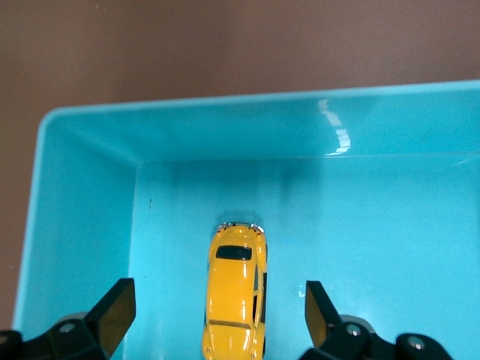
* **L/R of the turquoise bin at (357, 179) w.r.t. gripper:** right
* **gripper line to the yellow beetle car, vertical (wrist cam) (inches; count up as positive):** -2.0
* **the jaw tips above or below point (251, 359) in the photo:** above
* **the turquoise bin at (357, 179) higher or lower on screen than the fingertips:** higher
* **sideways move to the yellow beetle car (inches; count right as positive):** 0.2
